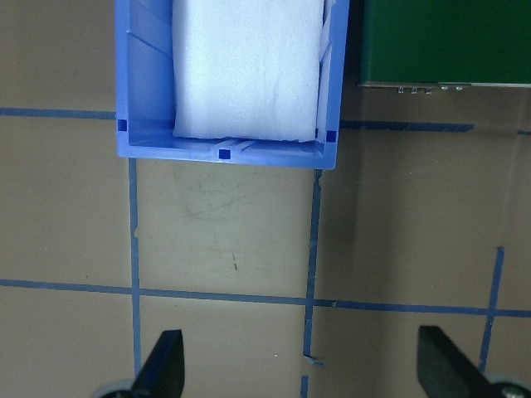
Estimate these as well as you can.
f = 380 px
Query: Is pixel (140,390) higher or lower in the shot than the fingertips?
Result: Pixel (140,390) is lower in the shot.
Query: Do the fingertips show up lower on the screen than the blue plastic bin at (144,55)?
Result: Yes.
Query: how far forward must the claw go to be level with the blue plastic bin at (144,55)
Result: 23.0 centimetres along the approach axis.
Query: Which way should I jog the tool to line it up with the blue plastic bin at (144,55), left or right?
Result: It's left for the blue plastic bin at (144,55).
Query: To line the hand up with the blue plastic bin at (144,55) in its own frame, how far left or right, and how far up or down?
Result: Move the gripper 13.3 centimetres to the left and 17.2 centimetres up.
